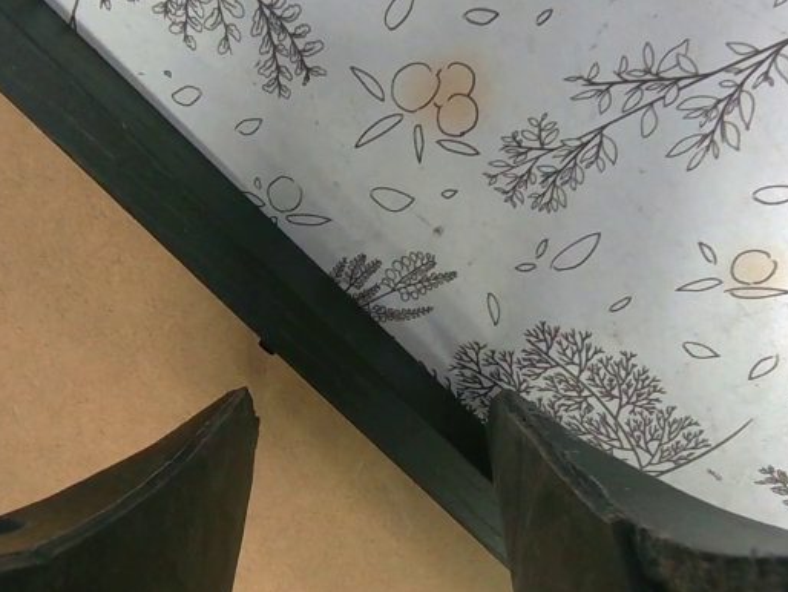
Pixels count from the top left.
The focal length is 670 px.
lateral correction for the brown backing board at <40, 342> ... left
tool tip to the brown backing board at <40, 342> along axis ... 28 mm
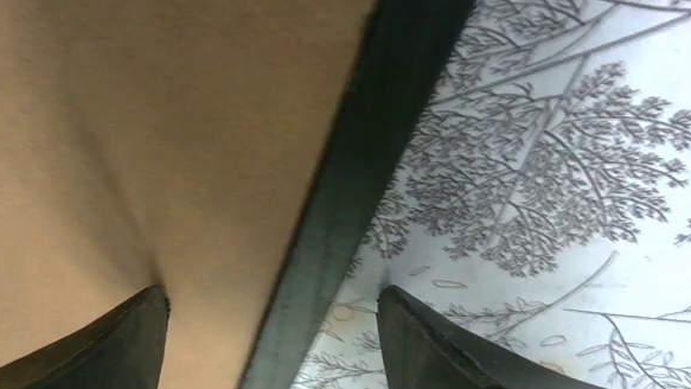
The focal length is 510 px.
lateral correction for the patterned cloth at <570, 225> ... right
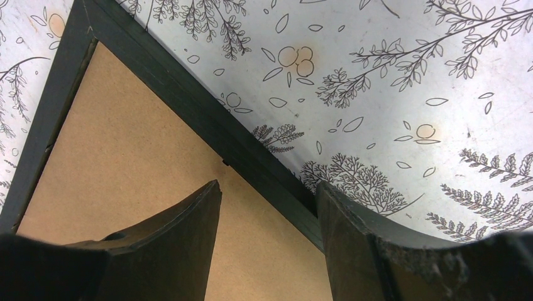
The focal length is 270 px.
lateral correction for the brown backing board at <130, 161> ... left
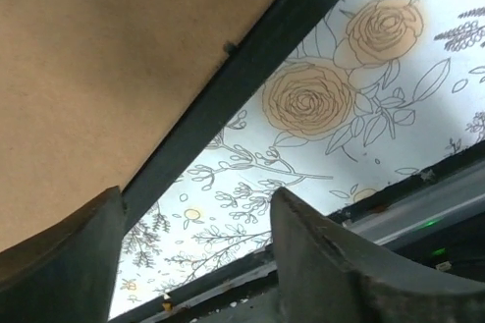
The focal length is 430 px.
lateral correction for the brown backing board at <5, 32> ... left
